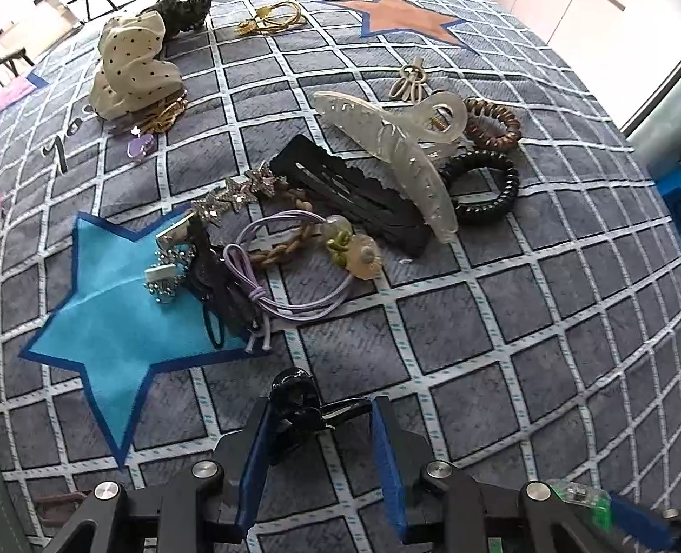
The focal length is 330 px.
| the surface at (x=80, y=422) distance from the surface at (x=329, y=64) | 259 millimeters |
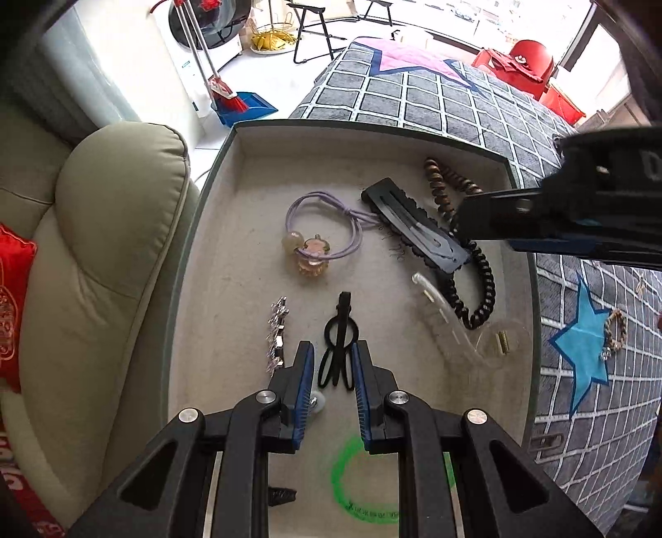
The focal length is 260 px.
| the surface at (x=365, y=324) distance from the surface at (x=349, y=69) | 287 millimeters |
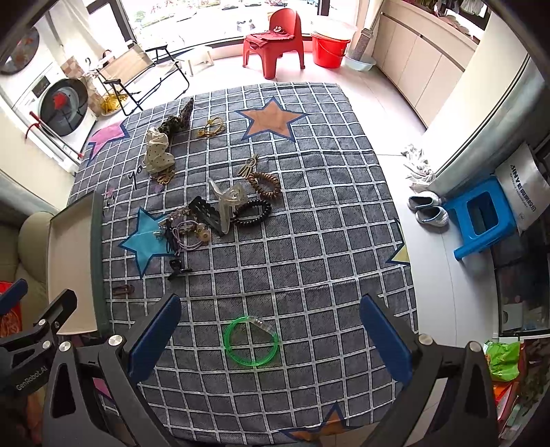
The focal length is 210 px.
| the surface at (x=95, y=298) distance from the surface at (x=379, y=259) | 494 millimeters |
